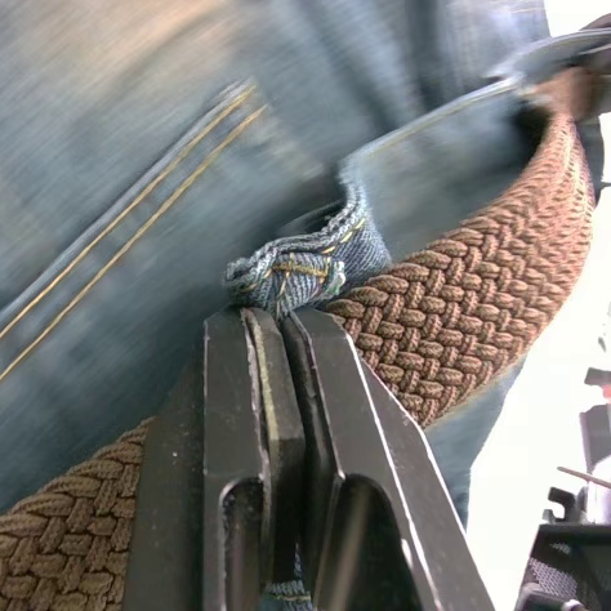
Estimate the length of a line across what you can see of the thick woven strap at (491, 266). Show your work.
Real span ≈ 2.7 cm
Endpoints: (459, 228), (543, 327)
Span in the image = √((543 − 459)² + (327 − 228)²) = 130 px
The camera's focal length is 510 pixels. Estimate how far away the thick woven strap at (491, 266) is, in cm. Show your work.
Depth = focal length × real span ÷ span in the image = 510 × 2.7 ÷ 130 = 10.6 cm
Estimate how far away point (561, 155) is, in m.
0.13
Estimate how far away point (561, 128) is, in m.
0.15
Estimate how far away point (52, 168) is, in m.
0.12
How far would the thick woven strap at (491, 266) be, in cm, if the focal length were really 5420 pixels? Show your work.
Depth = focal length × real span ÷ span in the image = 5420 × 2.7 ÷ 130 = 112.6 cm
